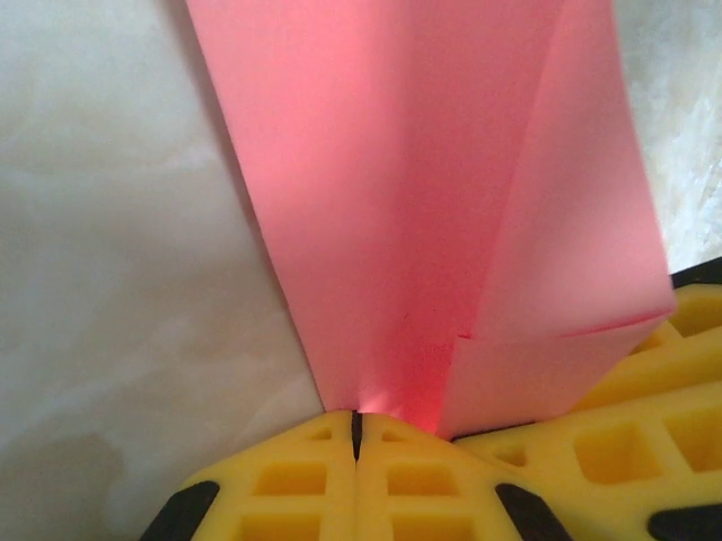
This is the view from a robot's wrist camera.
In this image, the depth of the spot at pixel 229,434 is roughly 7.8 centimeters.
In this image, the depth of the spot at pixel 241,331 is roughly 7.5 centimeters.
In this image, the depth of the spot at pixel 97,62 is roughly 5.4 centimeters.
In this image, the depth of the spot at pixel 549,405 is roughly 8.1 centimeters.
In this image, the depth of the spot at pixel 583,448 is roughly 6.9 centimeters.
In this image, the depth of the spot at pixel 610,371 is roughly 7.8 centimeters.
